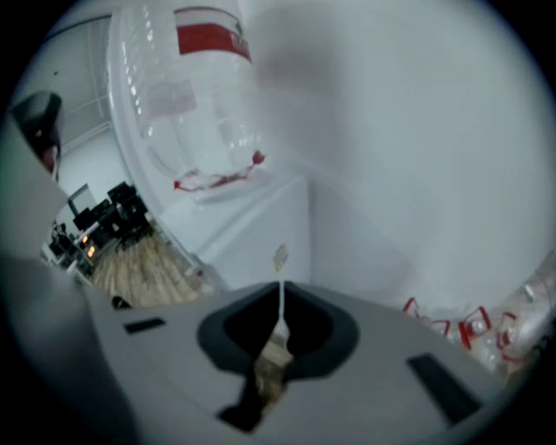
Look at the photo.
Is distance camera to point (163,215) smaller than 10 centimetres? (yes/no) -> no
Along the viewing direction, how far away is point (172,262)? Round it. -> 131 centimetres
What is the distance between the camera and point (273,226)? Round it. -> 22 centimetres
